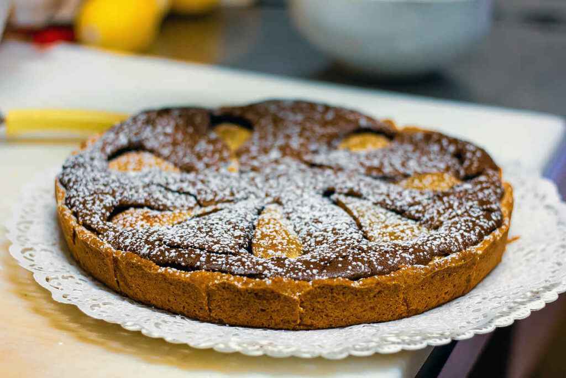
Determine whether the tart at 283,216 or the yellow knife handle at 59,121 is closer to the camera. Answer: It's the tart.
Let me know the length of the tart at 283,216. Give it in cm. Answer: I make the tart at 283,216 about 26.1 centimetres.
